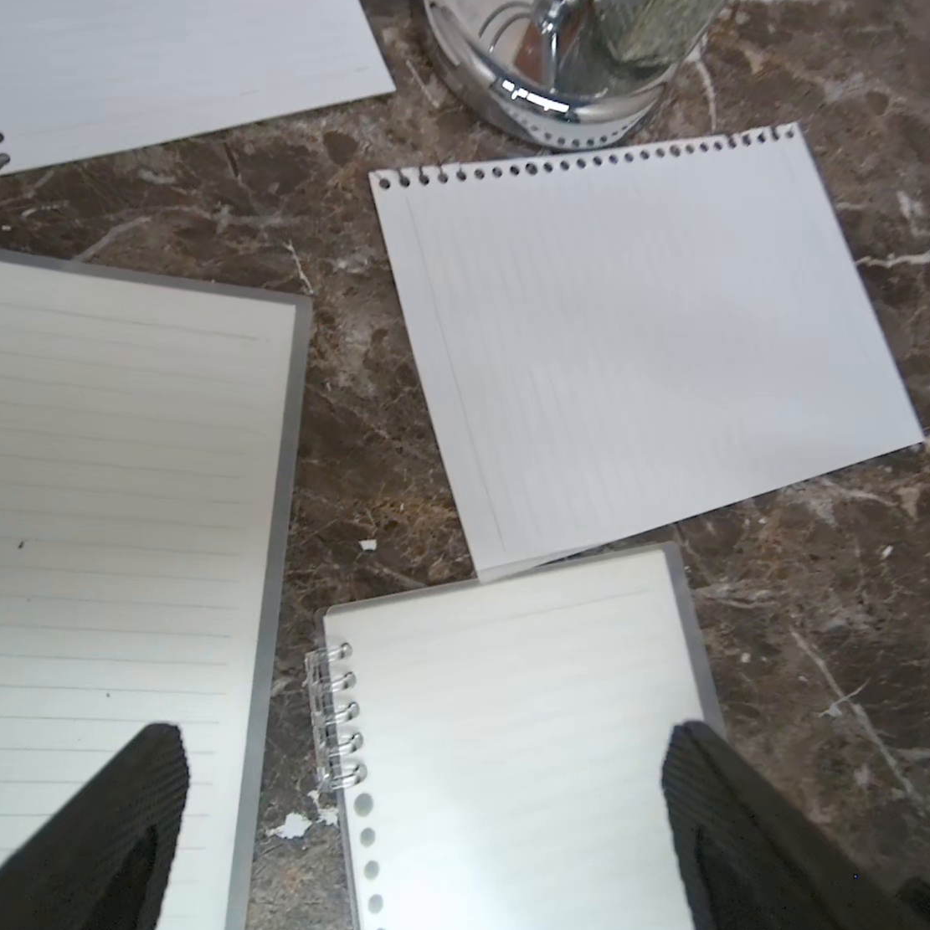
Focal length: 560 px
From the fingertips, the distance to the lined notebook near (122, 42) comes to twelve inches.
